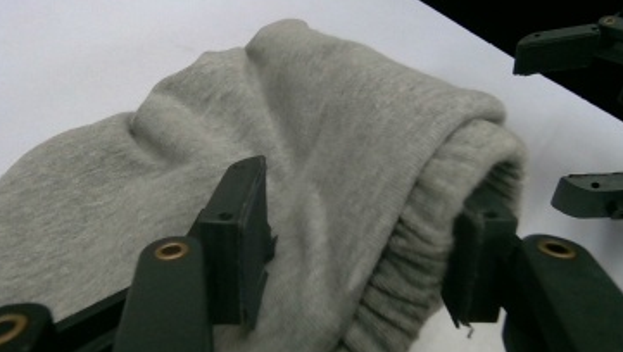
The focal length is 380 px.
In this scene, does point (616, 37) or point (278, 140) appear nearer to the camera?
point (278, 140)

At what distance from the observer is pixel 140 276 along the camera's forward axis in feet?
0.20

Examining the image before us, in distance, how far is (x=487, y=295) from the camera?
0.08 meters

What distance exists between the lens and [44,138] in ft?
0.60

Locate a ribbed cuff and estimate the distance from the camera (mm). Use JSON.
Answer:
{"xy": [402, 275], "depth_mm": 88}

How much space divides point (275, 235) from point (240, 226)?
0.03 meters

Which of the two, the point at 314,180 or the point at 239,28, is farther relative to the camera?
the point at 239,28

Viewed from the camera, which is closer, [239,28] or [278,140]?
[278,140]

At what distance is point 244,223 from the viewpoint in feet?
0.25

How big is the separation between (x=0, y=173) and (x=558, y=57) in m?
0.29

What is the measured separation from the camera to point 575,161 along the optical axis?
0.955 ft

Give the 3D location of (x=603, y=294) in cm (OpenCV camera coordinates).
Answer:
(4.4, 1.8, 5.8)

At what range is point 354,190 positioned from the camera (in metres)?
0.09

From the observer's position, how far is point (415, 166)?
0.09 metres

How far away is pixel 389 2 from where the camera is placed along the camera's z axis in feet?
1.27

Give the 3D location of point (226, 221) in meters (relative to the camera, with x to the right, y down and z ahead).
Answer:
(-0.017, 0.009, 0.074)

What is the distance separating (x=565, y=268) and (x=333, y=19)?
31.4 centimetres

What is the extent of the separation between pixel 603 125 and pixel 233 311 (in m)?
0.39
